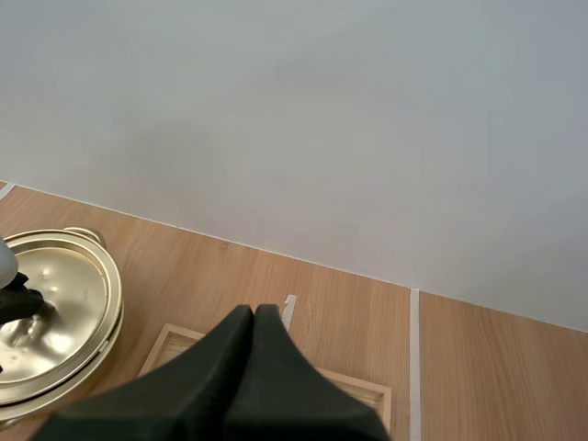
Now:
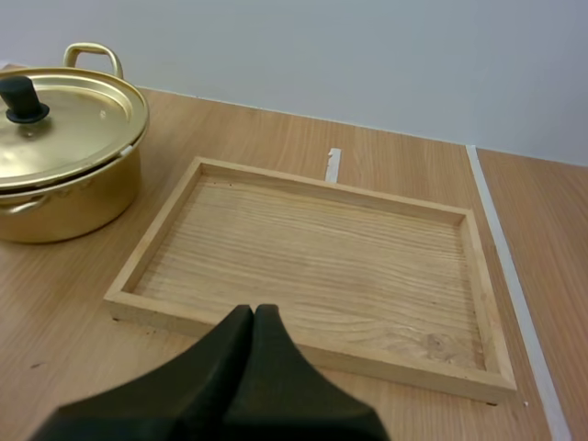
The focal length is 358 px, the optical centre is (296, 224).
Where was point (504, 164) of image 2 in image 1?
[441, 313]
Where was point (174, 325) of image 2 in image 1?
out of view
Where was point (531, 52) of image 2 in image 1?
[461, 240]
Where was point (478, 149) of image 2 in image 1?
[421, 293]
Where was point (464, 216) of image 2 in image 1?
[383, 394]
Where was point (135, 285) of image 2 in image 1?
out of view
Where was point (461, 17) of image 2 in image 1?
[401, 212]
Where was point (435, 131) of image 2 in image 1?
[384, 275]
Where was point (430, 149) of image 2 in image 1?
[377, 293]
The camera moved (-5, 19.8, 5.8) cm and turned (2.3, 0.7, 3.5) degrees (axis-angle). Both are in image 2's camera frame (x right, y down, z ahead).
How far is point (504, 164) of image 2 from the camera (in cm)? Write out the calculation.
In image 1: (441, 313)
Lens distortion: small
Corrected for the turn = (441, 313) rotated by (-2.3, -0.7, -3.5) degrees = (443, 319)
Disparity in y = 319 - 164 = 155 px
Pixels from centre = 319 - 224 = 95 px
Depth = (focal length * move down - pixels from centre * move ahead) / disparity = (358 * 19.8 - 95 * 5.8) / 155 = (7088.4 - 551) / 155 = 6537.4 / 155 = 42.2 cm
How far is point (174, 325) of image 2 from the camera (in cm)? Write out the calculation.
In image 1: out of view, so can't triangulate
Depth ~ 23.1 cm
